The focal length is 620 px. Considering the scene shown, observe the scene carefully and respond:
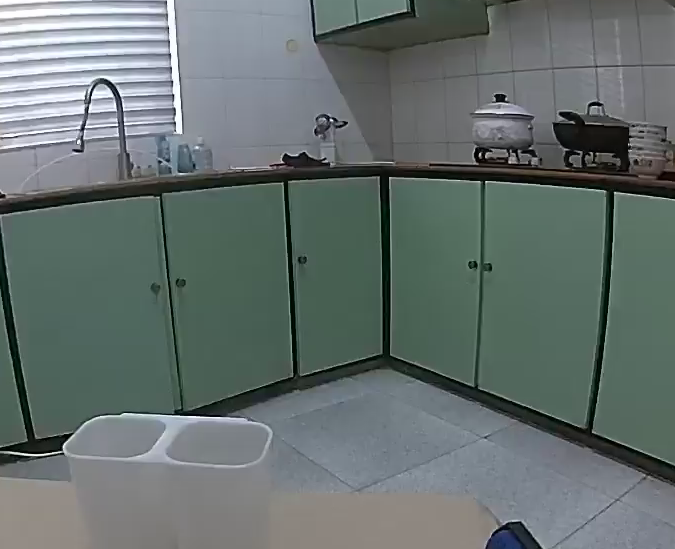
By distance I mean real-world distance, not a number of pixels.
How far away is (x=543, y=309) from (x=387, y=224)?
0.751 metres

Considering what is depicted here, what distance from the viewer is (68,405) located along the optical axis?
1.678 m

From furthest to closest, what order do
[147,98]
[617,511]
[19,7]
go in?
[147,98]
[19,7]
[617,511]

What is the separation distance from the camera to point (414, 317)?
2281 millimetres

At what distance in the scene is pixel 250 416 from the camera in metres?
1.991

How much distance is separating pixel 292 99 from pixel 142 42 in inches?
28.26

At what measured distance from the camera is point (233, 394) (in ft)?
6.600

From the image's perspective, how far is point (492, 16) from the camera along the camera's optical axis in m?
2.409

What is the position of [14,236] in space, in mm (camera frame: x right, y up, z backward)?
(-883, 125, -1531)

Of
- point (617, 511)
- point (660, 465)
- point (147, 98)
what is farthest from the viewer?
point (147, 98)

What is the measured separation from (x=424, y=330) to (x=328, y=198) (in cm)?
59.0

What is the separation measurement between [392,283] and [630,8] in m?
1.410

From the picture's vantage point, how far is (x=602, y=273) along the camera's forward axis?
63.30 inches

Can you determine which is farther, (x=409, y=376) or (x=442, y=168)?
(x=409, y=376)

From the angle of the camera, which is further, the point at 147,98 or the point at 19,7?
the point at 147,98

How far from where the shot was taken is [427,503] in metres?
0.557

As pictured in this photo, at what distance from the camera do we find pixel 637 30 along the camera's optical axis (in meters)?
1.894

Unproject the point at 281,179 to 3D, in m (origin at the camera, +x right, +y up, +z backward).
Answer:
(-0.181, 0.319, -2.038)

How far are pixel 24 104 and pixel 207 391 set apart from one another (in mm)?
1248

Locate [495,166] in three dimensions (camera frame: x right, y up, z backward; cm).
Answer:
(52.6, 36.1, -196.9)

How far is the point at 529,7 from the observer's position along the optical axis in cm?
224.9

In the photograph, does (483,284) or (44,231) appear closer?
(44,231)

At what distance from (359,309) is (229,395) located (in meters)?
0.610
